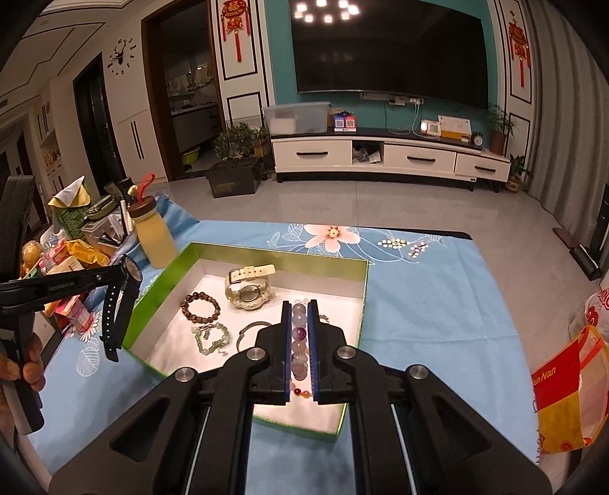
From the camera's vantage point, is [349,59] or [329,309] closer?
[329,309]

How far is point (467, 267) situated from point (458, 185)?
5.583 ft

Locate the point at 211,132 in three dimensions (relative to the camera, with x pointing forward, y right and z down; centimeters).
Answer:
(321.3, -141.5, -183.9)

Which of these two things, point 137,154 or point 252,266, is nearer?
point 252,266

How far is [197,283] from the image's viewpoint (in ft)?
1.211

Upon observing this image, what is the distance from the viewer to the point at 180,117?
96.32 inches

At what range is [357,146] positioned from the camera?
1658mm

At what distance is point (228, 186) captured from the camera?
1.725 metres

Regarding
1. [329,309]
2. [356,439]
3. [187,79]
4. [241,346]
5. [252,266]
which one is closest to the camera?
[356,439]

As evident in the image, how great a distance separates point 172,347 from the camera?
0.893 feet

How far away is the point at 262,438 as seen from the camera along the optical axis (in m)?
0.180

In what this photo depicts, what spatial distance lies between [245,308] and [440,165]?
1.797 meters

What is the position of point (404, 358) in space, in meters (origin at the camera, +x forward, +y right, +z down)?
(0.240, 0.125, 0.133)

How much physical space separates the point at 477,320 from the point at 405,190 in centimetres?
154.8

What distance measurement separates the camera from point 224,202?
66.27 inches

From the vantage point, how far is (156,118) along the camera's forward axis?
6.252ft

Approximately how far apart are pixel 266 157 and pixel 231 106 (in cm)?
61.5
